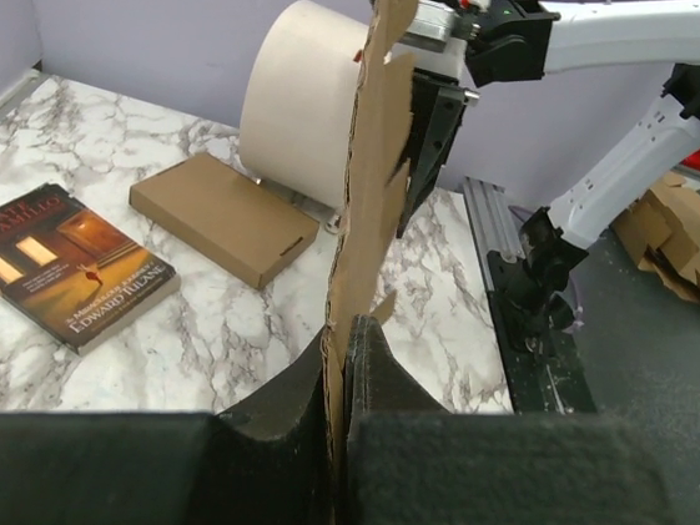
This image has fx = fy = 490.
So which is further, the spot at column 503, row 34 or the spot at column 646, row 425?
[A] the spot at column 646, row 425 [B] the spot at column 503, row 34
A
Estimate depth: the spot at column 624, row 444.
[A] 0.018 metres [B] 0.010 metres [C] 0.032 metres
C
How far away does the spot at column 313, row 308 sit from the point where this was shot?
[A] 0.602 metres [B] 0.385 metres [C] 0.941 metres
A
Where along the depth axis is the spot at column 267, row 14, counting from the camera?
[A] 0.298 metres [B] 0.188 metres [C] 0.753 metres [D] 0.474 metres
C
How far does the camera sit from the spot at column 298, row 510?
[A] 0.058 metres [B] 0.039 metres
A
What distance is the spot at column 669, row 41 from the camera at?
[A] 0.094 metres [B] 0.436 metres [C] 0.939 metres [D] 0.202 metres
B
